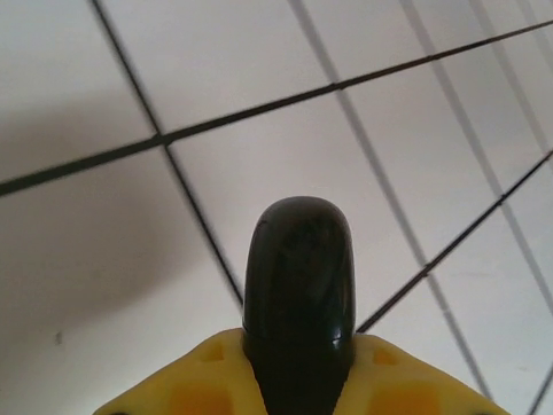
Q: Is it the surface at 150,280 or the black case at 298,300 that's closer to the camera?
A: The black case at 298,300.
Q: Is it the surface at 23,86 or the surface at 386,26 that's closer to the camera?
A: The surface at 23,86.
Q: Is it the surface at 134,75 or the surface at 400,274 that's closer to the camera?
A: The surface at 134,75.
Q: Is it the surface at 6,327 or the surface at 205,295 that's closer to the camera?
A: The surface at 6,327.
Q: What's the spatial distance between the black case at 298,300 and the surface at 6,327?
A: Approximately 3.3 inches.
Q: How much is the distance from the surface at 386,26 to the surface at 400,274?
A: Approximately 5.7 inches.
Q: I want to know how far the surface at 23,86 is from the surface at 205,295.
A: Approximately 3.4 inches.
